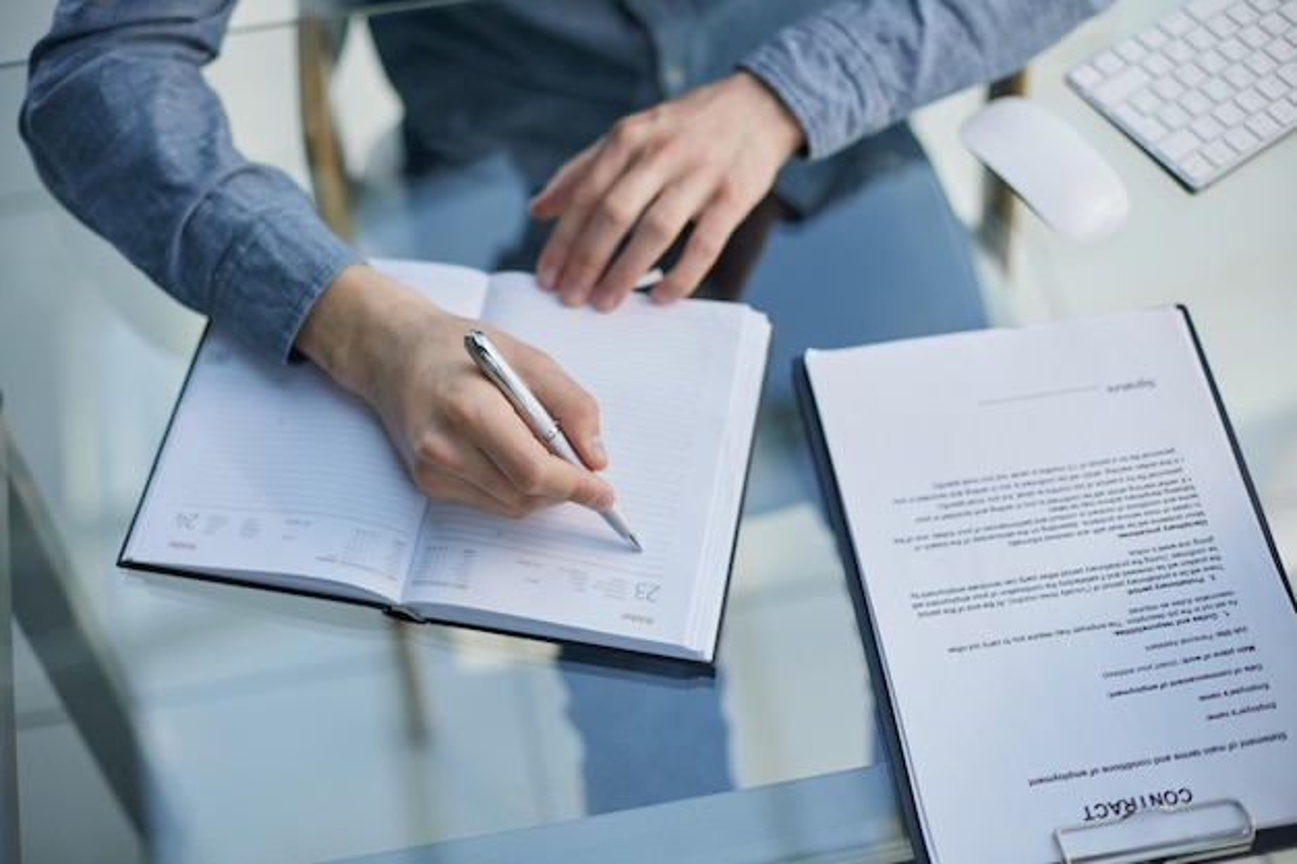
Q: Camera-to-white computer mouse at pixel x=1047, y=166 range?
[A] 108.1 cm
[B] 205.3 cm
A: [A] 108.1 cm
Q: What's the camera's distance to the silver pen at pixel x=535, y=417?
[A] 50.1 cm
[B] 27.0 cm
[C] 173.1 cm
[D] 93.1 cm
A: [D] 93.1 cm
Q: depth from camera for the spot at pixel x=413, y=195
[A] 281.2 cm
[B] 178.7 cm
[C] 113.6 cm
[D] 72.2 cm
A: [C] 113.6 cm
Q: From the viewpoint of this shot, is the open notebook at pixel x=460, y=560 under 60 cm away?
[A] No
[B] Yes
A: [A] No
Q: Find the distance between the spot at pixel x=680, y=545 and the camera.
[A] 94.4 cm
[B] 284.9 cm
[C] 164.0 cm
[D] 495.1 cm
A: [A] 94.4 cm
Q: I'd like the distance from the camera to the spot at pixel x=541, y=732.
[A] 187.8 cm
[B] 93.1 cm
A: [B] 93.1 cm
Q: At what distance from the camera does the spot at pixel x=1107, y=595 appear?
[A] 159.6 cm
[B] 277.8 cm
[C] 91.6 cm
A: [C] 91.6 cm
